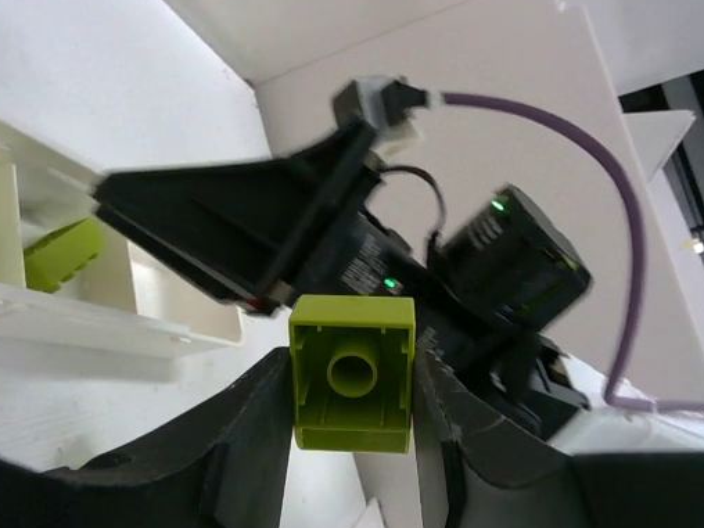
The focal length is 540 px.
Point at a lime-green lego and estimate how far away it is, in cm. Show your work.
Location: (349, 341)
Edges: (348, 449), (353, 297)
Apparent span = sqrt((353 - 348)^2 + (449 - 297)^2) = 152 px
Actual span: about 4.2 cm
Depth = focal length * actual span / apparent span = 540 * 4.2 / 152 = 14.9 cm
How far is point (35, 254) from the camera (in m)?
0.29
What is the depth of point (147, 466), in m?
0.07
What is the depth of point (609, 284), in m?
0.82
